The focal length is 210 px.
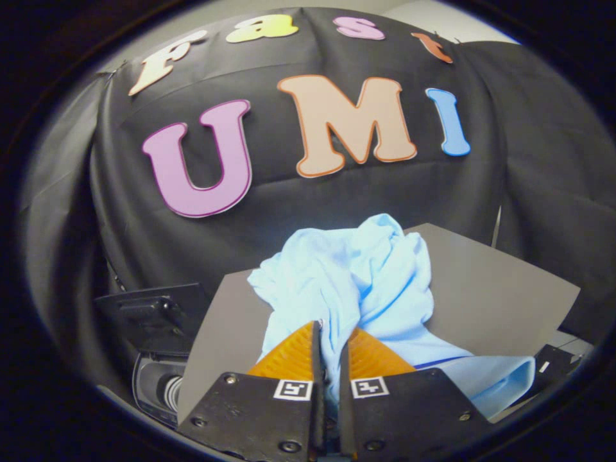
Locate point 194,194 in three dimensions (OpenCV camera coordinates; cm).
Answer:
(-28.0, -10.3, 45.7)

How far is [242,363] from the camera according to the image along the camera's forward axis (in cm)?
13.5

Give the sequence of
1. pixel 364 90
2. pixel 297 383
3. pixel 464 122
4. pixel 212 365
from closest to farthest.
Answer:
pixel 297 383
pixel 212 365
pixel 364 90
pixel 464 122

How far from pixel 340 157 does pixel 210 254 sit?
1.384 feet

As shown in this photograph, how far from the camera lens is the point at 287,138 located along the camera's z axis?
16.62 inches

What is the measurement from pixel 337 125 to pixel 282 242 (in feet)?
1.13

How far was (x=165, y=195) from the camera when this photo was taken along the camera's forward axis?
0.45 m

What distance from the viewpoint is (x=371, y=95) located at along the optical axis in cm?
38.4

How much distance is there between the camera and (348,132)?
416 mm

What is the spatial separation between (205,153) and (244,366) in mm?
479

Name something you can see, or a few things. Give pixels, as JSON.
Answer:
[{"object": "clothes", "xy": [359, 289]}]

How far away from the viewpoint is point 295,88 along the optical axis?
365 millimetres

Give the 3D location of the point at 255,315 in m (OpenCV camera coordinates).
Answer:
(-0.059, 0.103, 0.206)

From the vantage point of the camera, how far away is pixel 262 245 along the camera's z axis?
520mm

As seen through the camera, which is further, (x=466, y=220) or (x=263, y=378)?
(x=466, y=220)

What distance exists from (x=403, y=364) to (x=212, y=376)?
0.15 m

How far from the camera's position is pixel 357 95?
0.38 m

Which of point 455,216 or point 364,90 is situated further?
point 455,216
